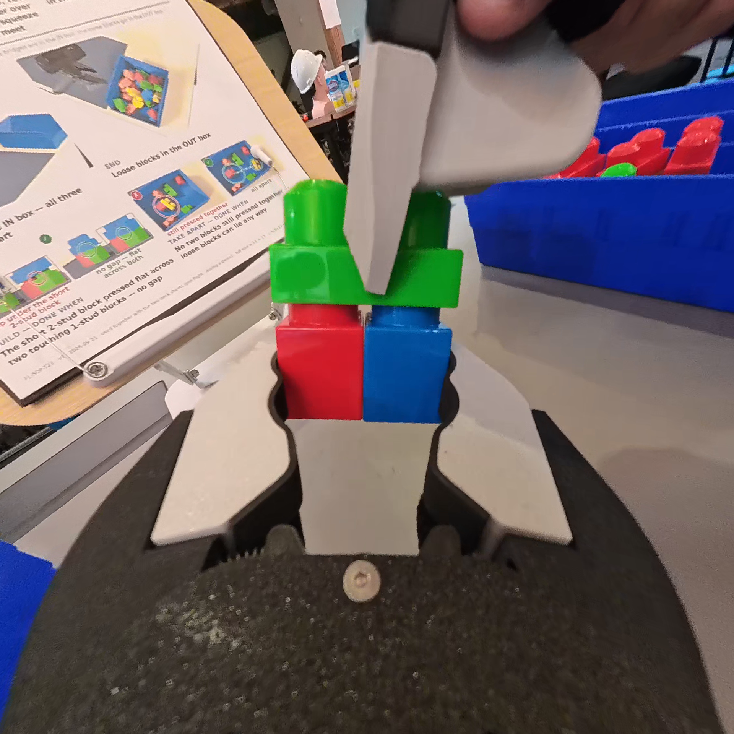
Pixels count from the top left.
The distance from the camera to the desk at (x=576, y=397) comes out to 9 inches.
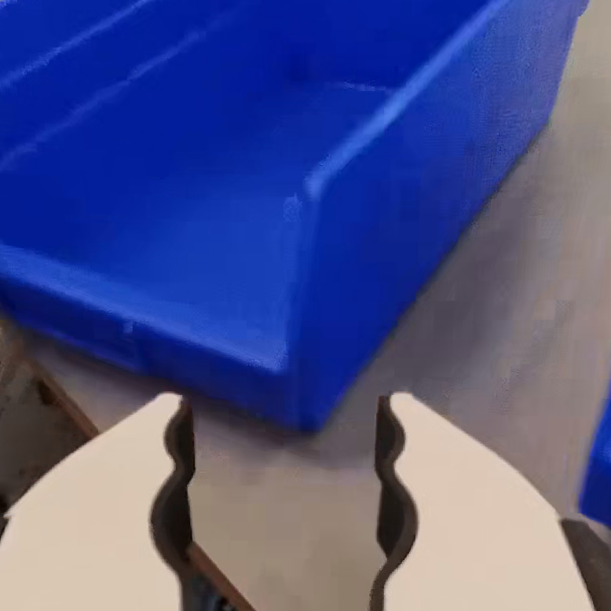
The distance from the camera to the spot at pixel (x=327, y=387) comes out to 9 inches.
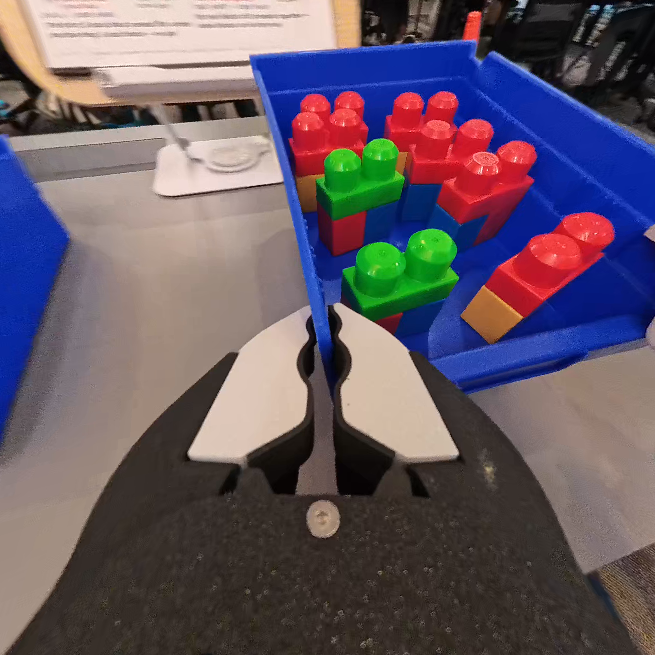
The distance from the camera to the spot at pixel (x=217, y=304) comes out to 11 inches.
